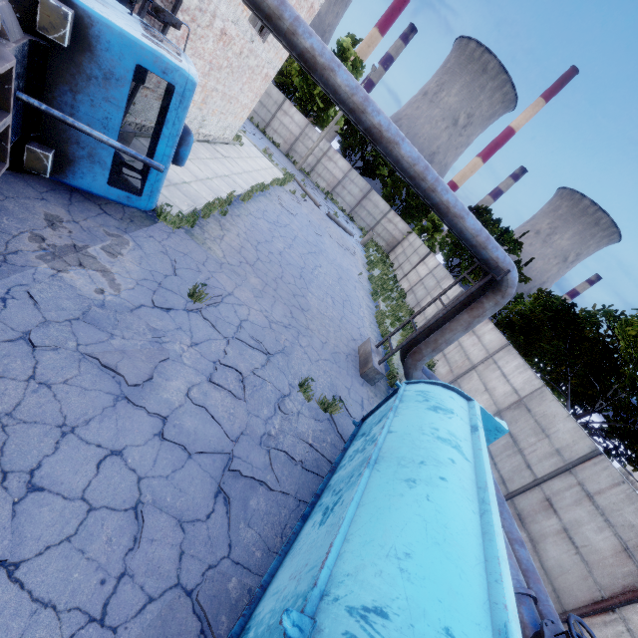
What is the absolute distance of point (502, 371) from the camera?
13242mm

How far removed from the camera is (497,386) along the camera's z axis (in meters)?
12.9

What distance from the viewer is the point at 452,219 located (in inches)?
316

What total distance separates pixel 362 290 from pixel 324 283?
439 cm

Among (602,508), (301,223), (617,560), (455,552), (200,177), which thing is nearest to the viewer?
(455,552)

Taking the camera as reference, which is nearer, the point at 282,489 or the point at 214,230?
the point at 282,489

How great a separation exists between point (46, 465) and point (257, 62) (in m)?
17.2

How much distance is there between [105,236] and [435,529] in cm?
717

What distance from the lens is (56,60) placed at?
486 centimetres

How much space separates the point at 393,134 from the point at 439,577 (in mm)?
7874

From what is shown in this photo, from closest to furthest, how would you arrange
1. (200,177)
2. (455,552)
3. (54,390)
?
(455,552) < (54,390) < (200,177)

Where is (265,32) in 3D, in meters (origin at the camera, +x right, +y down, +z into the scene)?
(-2.24, -12.04, 13.41)

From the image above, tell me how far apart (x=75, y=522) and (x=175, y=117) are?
631 centimetres

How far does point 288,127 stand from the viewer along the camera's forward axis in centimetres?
3092

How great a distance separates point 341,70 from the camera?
269 inches

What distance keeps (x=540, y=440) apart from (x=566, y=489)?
1643 millimetres

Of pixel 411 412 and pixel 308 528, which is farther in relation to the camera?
pixel 411 412

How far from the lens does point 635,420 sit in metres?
11.3

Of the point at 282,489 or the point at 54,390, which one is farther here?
the point at 282,489

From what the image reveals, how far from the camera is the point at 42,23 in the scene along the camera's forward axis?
14.5ft

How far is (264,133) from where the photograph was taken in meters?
30.8

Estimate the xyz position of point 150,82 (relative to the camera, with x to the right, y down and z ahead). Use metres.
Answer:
(-4.95, -6.94, 9.35)

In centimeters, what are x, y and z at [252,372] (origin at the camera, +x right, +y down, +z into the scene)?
(-135, 109, 651)
